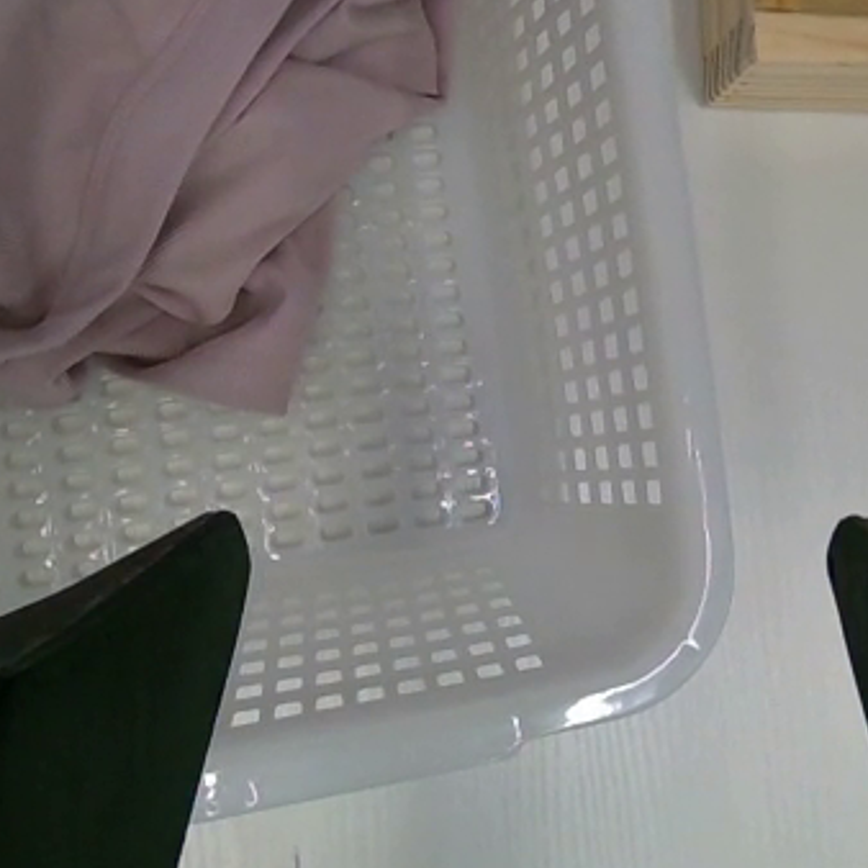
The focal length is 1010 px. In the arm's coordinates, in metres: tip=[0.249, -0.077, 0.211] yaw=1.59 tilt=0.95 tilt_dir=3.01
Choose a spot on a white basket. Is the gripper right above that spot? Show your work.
White basket: pixel (484, 504)
Going straight down, the gripper lands at: (428, 505)
Gap right in the picture ≈ 0.020 m
Gap up in the picture ≈ 0.001 m
Picture right, in the arm's axes = (cos(yaw), sin(yaw)) = (cos(1.59), sin(1.59)) = (-0.019, 1.000)
Picture up, in the arm's axes = (-sin(yaw), cos(yaw)) = (-1.000, -0.019)
Move = gap right · picture right + gap up · picture up = 0.020 · (-0.019, 1.000) + 0.001 · (-1.000, -0.019) = (-0.001, 0.020) m
Target = tip + move = (0.249, -0.077) + (-0.001, 0.020) = (0.248, -0.057) m
Length of the move = √((-0.001)² + 0.020²) = 0.02002 m
Lined up (within 0.02 m)? 0.02002 ≥ 0.02, so no
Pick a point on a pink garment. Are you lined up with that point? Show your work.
Pink garment: pixel (147, 14)
Going straight down, the gripper lands at: (428, 505)
Gap right in the picture ≈ -0.086 m
Gap up in the picture ≈ 0.137 m
Picture right, in the arm's axes = (cos(yaw), sin(yaw)) = (cos(1.59), sin(1.59)) = (-0.019, 1.000)
Picture up, in the arm's axes = (-sin(yaw), cos(yaw)) = (-1.000, -0.019)
Move = gap right · picture right + gap up · picture up = -0.086 · (-0.019, 1.000) + 0.137 · (-1.000, -0.019) = (-0.135, -0.089) m
Target = tip + move = (0.249, -0.077) + (-0.135, -0.089) = (0.114, -0.166) m
Length of the move = √((-0.135)² + (-0.089)²) = 0.162 m
Lined up (within 0.02 m)? 0.162 ≥ 0.02, so no
